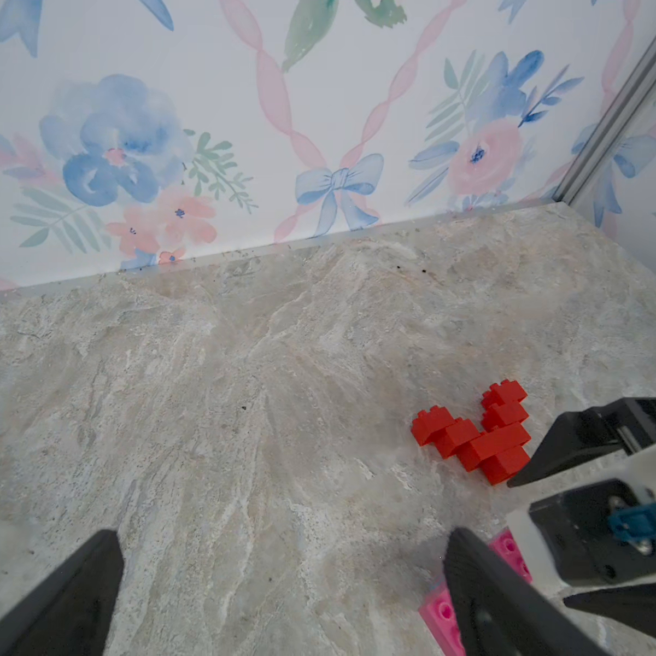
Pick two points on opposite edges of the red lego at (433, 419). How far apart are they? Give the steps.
Real span ≈ 4.3 cm
Edges: (413, 435), (447, 410)
Apparent span = √((447 − 413)² + (435 − 410)²) = 42 px
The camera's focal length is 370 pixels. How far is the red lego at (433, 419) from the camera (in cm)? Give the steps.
Depth = focal length × real span / apparent span = 370 × 4.3 / 42 = 37.9 cm
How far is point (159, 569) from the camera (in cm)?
31.0
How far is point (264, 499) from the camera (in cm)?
34.9
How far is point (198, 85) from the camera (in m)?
0.410
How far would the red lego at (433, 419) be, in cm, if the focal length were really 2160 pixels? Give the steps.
Depth = focal length × real span / apparent span = 2160 × 4.3 / 42 = 221.1 cm
